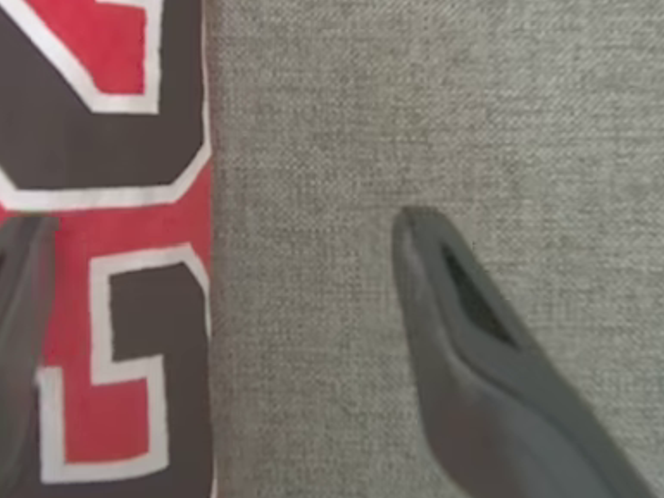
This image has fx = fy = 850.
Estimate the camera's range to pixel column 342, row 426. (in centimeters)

13.5 centimetres

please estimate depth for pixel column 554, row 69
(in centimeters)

13.5 centimetres

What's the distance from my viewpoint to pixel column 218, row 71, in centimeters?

13.5 centimetres

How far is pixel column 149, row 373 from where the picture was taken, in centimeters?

10.8 centimetres

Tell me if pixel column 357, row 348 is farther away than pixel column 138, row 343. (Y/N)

Y

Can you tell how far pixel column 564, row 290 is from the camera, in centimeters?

13.5 centimetres

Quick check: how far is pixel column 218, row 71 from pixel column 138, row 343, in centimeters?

5.0 centimetres

